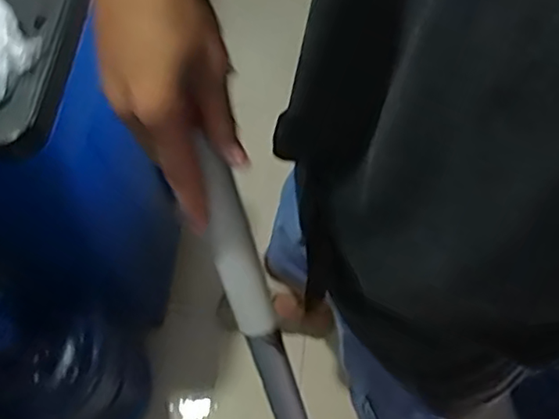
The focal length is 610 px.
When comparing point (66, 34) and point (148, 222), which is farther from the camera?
point (148, 222)

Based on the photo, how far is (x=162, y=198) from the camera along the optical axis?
4.107ft

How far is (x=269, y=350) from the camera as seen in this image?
42.1cm

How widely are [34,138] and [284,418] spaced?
427 mm

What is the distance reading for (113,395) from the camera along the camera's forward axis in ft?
3.510

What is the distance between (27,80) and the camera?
69.0cm

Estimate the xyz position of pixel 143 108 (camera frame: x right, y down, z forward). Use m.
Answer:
(-0.071, -0.052, 0.317)

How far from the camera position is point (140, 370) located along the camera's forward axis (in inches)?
45.88

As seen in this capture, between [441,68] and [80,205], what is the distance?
0.720m

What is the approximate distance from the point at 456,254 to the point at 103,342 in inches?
32.05

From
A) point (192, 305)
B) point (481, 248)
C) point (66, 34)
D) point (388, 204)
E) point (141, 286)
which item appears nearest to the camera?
point (481, 248)

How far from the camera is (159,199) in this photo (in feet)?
4.052

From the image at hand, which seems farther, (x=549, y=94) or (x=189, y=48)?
(x=189, y=48)

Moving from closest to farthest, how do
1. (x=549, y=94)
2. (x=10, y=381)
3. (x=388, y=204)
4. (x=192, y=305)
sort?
(x=549, y=94) < (x=388, y=204) < (x=10, y=381) < (x=192, y=305)

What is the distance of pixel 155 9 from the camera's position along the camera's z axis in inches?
12.10

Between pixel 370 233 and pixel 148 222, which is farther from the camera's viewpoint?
pixel 148 222

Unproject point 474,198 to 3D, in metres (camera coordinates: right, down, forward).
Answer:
(0.092, -0.004, 0.294)

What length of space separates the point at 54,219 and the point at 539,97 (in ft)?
2.456

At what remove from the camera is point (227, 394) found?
1.304 metres

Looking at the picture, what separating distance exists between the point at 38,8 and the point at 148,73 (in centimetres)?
50.8

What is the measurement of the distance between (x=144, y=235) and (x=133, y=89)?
87.6 cm

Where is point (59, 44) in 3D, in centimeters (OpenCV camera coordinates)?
(-26.0, -19.2, 72.3)

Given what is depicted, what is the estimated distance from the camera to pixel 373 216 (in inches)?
15.40
